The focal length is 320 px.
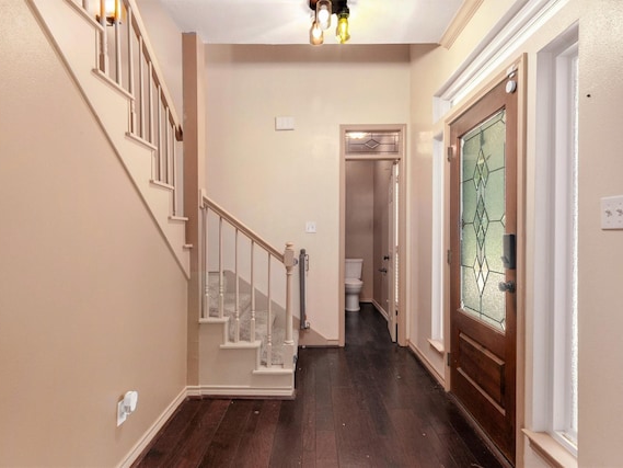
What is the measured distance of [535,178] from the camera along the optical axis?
143 centimetres

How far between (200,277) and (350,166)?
3564mm

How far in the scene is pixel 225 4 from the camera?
188 centimetres

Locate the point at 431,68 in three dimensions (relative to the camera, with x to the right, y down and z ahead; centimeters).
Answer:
(97, -133, 260)

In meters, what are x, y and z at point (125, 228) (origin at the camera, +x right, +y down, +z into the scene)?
(-0.85, -0.03, 1.42)

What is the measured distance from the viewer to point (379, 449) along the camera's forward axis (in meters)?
1.66

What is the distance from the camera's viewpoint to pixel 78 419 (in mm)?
1141

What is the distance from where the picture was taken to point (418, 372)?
259 cm

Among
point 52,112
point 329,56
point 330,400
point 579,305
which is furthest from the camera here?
point 329,56

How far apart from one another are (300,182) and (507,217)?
1.89 m

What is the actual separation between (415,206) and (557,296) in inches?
66.8

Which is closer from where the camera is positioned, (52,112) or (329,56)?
(52,112)

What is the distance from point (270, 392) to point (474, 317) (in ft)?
4.61

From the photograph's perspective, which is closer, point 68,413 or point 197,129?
point 68,413

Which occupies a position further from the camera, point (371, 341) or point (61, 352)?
point (371, 341)

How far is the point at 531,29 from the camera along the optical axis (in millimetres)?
1499

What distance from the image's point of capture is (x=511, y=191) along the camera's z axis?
1572mm

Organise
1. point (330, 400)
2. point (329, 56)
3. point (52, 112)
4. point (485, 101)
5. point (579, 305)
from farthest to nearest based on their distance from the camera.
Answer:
point (329, 56), point (330, 400), point (485, 101), point (579, 305), point (52, 112)

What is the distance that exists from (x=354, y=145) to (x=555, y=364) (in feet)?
8.39

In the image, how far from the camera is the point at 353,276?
4630mm

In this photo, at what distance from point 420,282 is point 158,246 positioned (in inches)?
86.5

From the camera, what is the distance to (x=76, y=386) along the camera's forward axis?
1129mm

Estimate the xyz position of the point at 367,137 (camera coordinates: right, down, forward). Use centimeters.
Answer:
(58, -101, 335)
